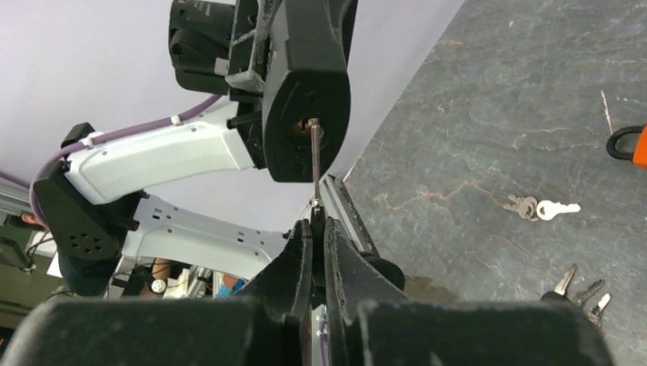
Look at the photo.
which one is more distant the point at x=104, y=211 or the point at x=474, y=133
Answer in a sentence.
Answer: Of the point at x=104, y=211 and the point at x=474, y=133, the more remote from the camera is the point at x=474, y=133.
I want to know how far the point at x=521, y=220 is from the point at x=474, y=133. Measure in centimetres. Round it. Answer in a sentence.
Answer: Going straight from the point at x=521, y=220 to the point at x=474, y=133 covers 15 cm.
What is the depth value of the point at x=40, y=228 in centimetres? Round it. Answer in a sentence.
Answer: The depth of the point at x=40, y=228 is 76 cm.
How far does the point at x=407, y=252 lie from the point of view of this shot in centimetres? Round it. Answer in a sentence.
Answer: Looking through the camera, the point at x=407, y=252 is about 55 cm away.
what's the real distance the point at x=28, y=34 to the point at x=104, y=211
Measure in centimetres. Round it. Answer in a sentence.
Answer: The distance of the point at x=28, y=34 from the point at x=104, y=211 is about 41 cm.
I want to know how far the point at x=608, y=117 is from the camera. Measure in centimetres. Round it. Answer in a sentence.
Answer: Seen from the camera, the point at x=608, y=117 lies at a depth of 38 cm.
In this picture, how far from the camera is the point at x=28, y=34 in centimetres? Round it. Answer in a sentence.
Answer: The point at x=28, y=34 is at a depth of 62 cm.
What's the distance to the point at x=521, y=220 from the camera position in centimetres? Round it. Answer in a sentence.
Answer: The range from the camera to the point at x=521, y=220 is 42 cm.
